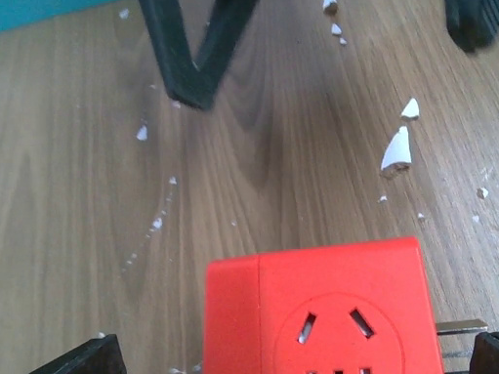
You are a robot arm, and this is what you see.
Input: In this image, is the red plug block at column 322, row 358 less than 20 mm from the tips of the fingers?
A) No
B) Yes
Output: B
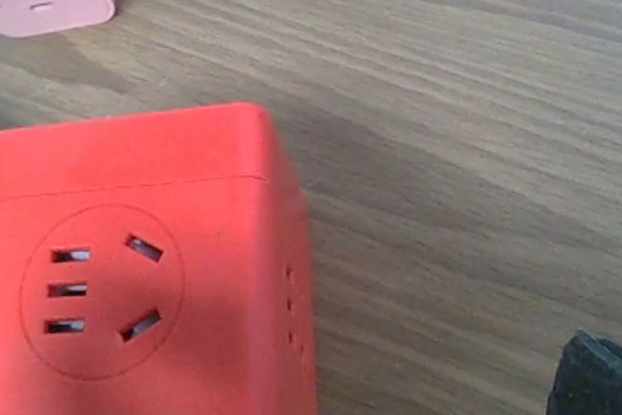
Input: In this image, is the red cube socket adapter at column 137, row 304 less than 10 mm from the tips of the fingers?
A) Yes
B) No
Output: B
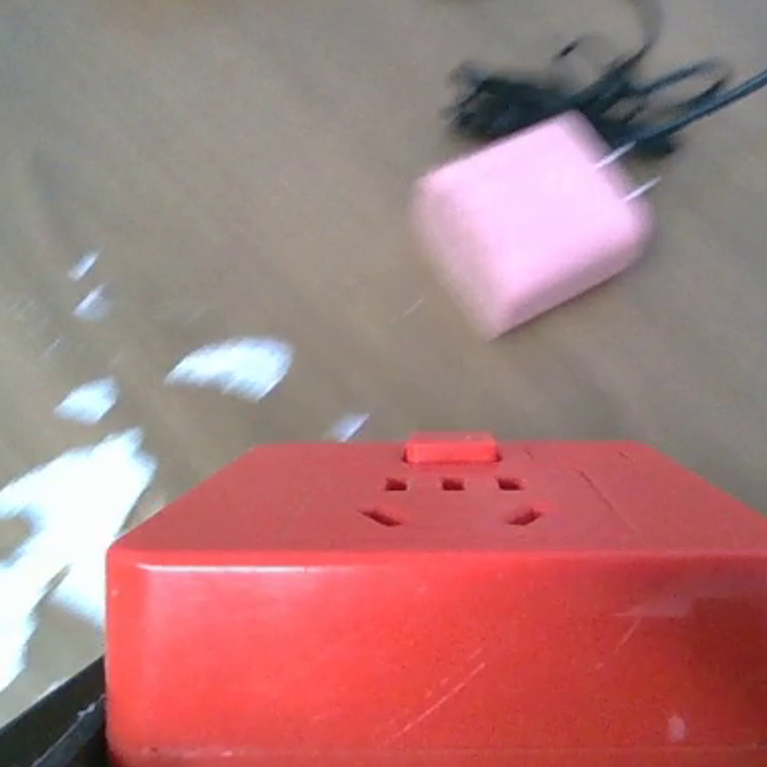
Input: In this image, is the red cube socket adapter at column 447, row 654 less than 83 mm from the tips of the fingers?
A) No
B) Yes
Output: B
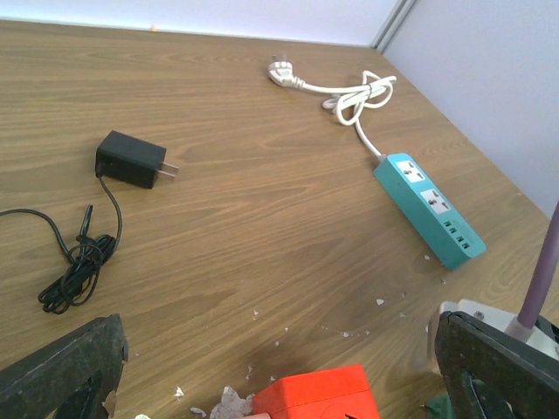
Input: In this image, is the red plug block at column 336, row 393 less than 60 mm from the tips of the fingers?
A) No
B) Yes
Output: A
